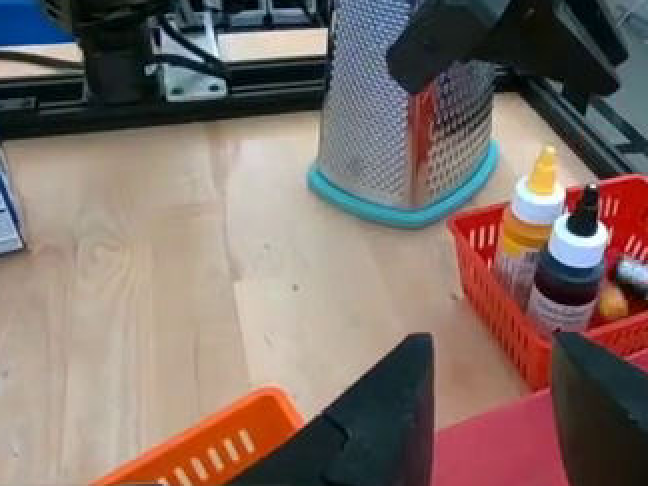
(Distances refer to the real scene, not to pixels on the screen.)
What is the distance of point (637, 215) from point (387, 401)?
396mm

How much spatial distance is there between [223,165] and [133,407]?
22.9 centimetres

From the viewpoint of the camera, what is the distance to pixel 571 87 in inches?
12.03

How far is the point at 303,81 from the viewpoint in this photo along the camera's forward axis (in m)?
0.615

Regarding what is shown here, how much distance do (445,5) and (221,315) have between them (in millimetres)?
241

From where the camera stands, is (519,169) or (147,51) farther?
(147,51)

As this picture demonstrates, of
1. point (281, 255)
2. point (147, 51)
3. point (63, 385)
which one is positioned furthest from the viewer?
point (147, 51)

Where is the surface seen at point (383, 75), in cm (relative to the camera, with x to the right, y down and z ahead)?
(3.9, -10.8, 41.6)

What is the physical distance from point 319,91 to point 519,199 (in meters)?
0.300

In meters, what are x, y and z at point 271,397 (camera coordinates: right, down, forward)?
(-0.021, 0.063, 0.272)

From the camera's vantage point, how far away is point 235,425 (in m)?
0.274

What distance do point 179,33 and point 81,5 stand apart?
101 mm

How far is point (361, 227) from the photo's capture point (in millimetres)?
467

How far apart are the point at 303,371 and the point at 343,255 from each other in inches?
3.99

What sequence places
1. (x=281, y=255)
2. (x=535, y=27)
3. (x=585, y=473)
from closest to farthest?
1. (x=585, y=473)
2. (x=535, y=27)
3. (x=281, y=255)

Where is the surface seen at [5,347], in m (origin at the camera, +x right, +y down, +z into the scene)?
(-0.175, 0.058, 0.392)

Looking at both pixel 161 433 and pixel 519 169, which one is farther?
pixel 519 169

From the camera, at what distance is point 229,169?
0.528 meters

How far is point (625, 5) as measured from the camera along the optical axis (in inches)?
116.45

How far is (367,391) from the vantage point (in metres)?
0.082

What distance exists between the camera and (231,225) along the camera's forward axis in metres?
0.472

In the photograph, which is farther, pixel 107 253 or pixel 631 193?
pixel 107 253

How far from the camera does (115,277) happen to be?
43.5 cm
